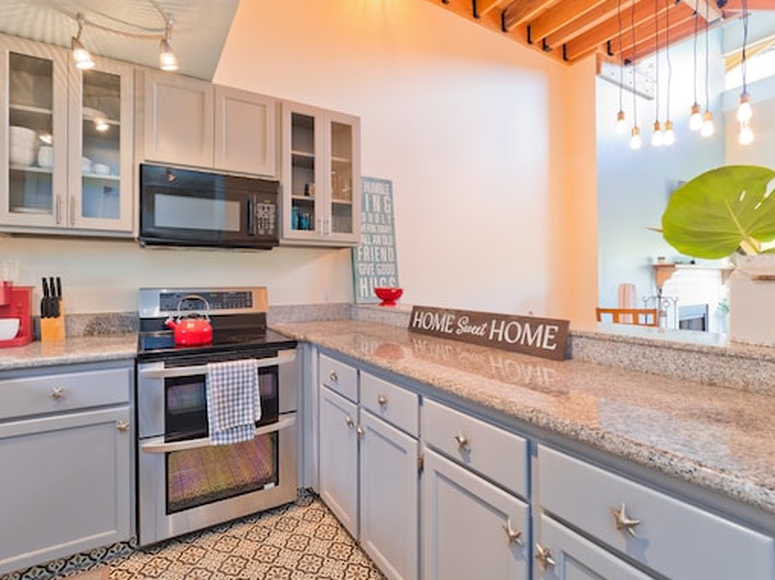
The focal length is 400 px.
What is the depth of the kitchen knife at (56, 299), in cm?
200.4
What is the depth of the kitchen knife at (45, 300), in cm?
197.4
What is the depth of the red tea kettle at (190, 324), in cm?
198.9
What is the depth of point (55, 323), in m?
1.977
